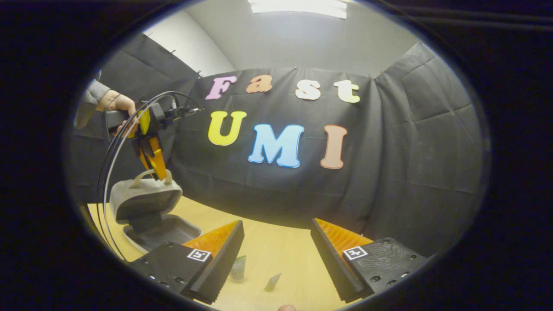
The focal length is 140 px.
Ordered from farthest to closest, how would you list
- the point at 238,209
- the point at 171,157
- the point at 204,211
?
the point at 171,157
the point at 238,209
the point at 204,211

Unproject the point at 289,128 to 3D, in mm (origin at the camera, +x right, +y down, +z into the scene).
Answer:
(104, -304, 892)

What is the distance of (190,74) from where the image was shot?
1055mm

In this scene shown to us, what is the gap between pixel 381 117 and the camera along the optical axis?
746 mm

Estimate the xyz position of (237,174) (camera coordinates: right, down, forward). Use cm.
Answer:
(-24.4, 3.9, 94.8)

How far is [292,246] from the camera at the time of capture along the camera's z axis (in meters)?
0.550

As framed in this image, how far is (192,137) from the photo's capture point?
1.043m

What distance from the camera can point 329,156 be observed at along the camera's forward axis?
0.832 m

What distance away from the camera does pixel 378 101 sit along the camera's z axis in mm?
749

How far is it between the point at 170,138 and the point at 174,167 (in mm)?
309

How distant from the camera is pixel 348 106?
32.26 inches

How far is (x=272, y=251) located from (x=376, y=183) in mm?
772

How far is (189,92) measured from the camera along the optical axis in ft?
3.643

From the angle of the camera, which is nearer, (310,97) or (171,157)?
(310,97)

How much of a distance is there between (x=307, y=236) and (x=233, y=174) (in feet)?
2.152

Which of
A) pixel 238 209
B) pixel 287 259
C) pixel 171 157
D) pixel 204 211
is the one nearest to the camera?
pixel 287 259

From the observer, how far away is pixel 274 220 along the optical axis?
0.879 m

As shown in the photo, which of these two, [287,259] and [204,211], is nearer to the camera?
[287,259]

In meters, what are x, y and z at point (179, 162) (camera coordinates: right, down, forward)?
(-0.825, -0.064, 1.056)

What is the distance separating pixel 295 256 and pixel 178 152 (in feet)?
4.102

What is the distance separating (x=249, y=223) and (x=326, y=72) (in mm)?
1375

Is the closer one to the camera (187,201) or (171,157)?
(187,201)

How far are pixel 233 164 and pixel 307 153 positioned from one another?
505 mm
